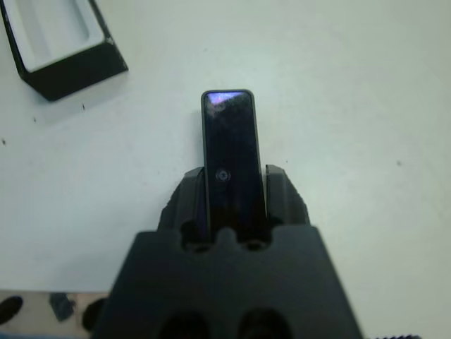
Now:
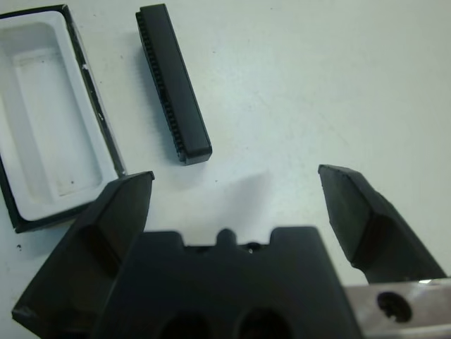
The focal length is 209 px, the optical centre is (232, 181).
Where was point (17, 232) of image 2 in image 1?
[23, 79]
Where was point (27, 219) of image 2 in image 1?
[28, 69]
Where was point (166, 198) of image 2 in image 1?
[156, 67]
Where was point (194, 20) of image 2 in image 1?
out of view
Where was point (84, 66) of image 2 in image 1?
out of view
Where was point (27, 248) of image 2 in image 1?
[40, 121]
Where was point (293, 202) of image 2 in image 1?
[296, 57]
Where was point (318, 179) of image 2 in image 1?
[323, 33]
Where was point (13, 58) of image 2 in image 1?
out of view
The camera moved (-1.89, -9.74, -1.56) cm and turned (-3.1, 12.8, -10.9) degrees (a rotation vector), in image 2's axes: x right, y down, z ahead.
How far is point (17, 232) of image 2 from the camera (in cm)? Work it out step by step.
In image 1: (23, 79)
Lens distortion: too large to triangulate
Depth: about 8.8 cm
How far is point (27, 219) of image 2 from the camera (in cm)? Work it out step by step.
In image 1: (28, 69)
Lens distortion: too large to triangulate
Depth: about 9.0 cm
